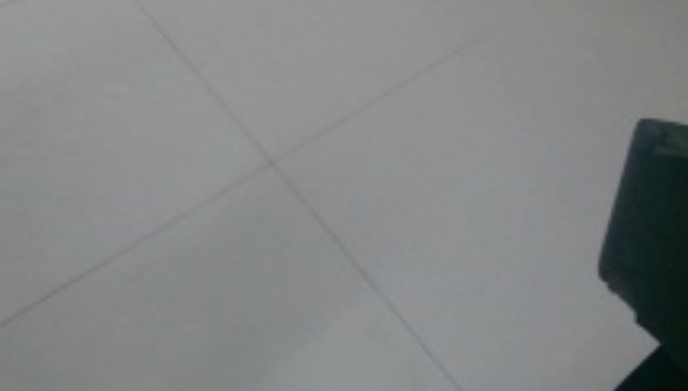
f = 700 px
The surface at (x=673, y=318) lies at roughly 8.2 cm from the camera.
Measured in 3D, the distance from the surface at (x=120, y=251) to the surface at (x=376, y=241) is 7.4 cm.
The camera is separated from the surface at (x=107, y=49) by 21.1 cm.
Of the surface at (x=120, y=251) and the surface at (x=385, y=88), nearest the camera position is the surface at (x=120, y=251).
The estimated depth of the surface at (x=536, y=357) from the camera is 20.5 cm.
